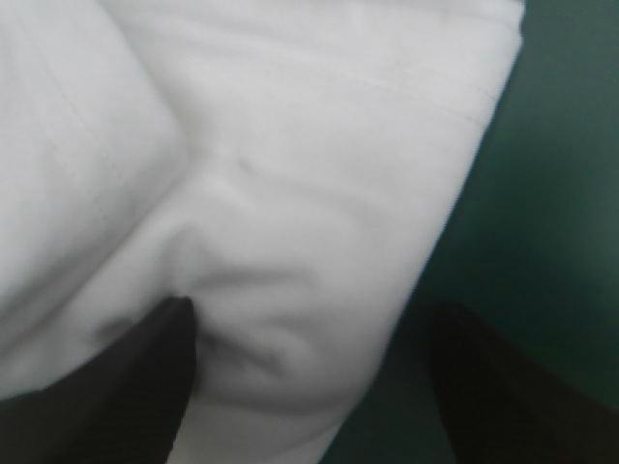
What's the as-the-crow-flies distance from the T-shirt at column 291, row 145 to point column 164, row 341?
about 5.6 cm
How far back from the lens is point column 412, row 141?
about 11.9 cm
Next: point column 227, row 63 or point column 529, row 450, which is closer to the camera?
point column 529, row 450
Estimate depth: the T-shirt at column 291, row 145.
about 12.4 cm
Estimate the camera's range to point column 233, row 160.
about 12.5 cm
Is the gap between the camera and point column 416, row 118 smaller than 20 cm?
yes
Report the depth value at point column 120, row 414.
about 7.9 cm
Say the depth of point column 164, row 341.
about 9.9 cm
